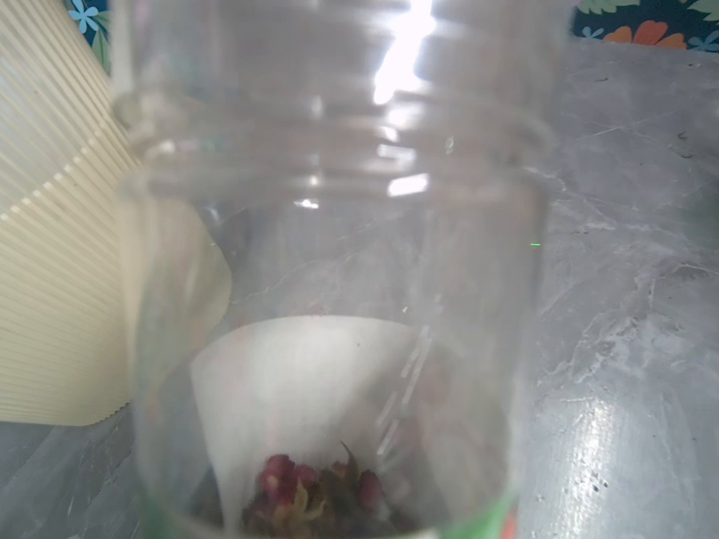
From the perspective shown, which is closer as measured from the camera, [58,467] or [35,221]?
[35,221]

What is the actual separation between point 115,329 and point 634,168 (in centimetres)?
51.4

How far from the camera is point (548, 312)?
31.5 cm

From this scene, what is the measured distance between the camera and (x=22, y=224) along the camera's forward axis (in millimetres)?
157

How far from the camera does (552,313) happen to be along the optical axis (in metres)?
0.315

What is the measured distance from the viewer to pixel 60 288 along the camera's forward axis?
0.189 m

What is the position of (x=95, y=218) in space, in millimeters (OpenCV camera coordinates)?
(-149, -27, 181)

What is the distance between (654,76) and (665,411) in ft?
1.304

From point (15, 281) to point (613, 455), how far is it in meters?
0.395

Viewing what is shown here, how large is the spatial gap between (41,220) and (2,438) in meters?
0.263

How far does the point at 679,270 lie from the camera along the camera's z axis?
0.326 metres

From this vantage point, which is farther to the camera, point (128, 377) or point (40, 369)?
point (128, 377)

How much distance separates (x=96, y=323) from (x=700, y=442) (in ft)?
1.421

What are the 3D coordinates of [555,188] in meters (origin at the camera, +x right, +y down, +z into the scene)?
(0.209, -0.082, 0.381)

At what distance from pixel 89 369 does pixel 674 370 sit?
17.82 inches

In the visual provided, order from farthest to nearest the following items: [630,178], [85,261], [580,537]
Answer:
[630,178], [580,537], [85,261]

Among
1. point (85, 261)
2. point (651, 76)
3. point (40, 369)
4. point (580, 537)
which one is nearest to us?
point (85, 261)

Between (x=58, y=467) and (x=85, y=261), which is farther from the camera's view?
(x=58, y=467)

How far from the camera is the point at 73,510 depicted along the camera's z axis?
25.7 cm

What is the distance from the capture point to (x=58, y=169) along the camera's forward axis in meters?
0.155

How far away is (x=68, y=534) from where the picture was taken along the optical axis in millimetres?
250

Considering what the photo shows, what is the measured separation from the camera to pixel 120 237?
0.209 meters

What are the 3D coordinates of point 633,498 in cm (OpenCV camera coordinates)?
(18.6, 14.6, 24.8)
